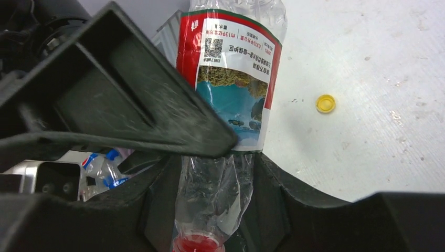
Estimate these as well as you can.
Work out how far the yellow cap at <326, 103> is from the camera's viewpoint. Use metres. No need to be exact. Estimated at 0.38 m.
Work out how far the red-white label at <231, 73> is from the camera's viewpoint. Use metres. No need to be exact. Estimated at 0.11 m.
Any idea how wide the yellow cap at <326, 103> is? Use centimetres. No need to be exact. 3 cm, roughly.
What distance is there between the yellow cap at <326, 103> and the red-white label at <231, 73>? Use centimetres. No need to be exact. Best guess: 32 cm.
